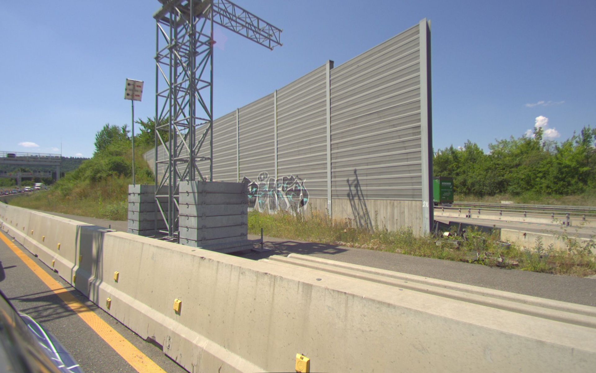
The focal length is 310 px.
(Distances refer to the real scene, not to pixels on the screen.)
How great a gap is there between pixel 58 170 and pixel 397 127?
208 feet

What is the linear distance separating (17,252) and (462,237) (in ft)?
35.3

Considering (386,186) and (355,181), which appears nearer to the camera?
(386,186)

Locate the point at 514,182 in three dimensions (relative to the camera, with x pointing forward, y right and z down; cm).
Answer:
(4129, 2943, -33)

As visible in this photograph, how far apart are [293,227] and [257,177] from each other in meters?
6.43

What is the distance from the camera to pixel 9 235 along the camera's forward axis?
10008 millimetres

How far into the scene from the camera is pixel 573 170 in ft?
119

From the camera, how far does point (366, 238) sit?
8.79m

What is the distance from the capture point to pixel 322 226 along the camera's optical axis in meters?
10.1

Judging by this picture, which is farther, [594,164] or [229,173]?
[594,164]

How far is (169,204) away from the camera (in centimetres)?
769

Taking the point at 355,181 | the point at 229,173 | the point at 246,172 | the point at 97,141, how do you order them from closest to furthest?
1. the point at 355,181
2. the point at 246,172
3. the point at 229,173
4. the point at 97,141

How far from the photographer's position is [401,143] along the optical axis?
8774 mm

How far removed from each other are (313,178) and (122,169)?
90.3 feet

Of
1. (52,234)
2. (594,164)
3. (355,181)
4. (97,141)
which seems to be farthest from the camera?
(97,141)

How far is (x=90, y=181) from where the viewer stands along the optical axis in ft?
98.4

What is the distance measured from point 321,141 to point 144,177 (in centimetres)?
2626

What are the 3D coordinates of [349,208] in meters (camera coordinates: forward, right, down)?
(10.57, 1.90, 0.76)

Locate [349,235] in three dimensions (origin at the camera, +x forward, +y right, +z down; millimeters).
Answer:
(9018, 1624, 1406)

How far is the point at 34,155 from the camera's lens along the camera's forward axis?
174 ft

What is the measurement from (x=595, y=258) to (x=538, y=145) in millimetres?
46833

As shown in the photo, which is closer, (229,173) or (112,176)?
(229,173)

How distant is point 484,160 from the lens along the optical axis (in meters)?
46.1
